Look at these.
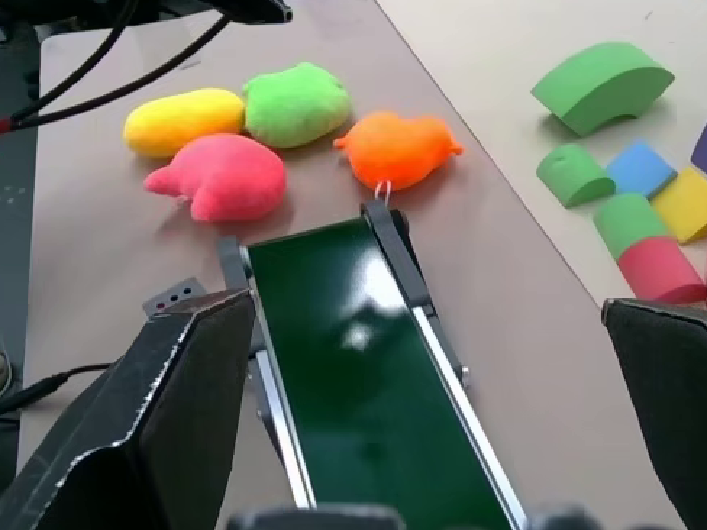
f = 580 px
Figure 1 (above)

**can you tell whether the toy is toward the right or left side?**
Left

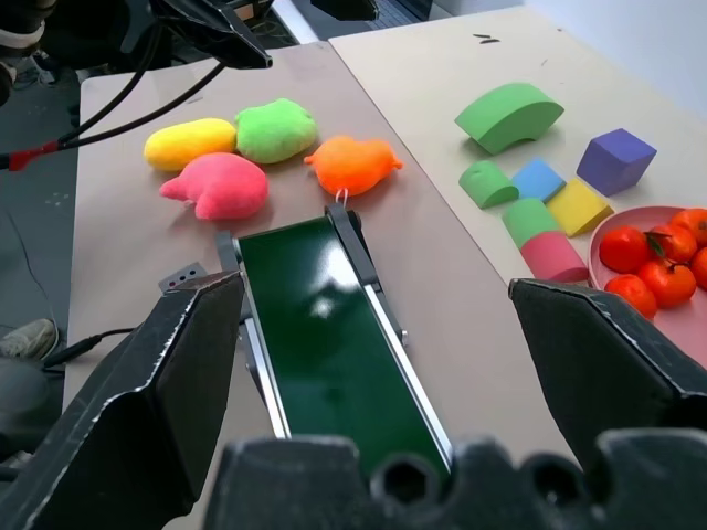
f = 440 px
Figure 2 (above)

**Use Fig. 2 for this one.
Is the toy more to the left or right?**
Left

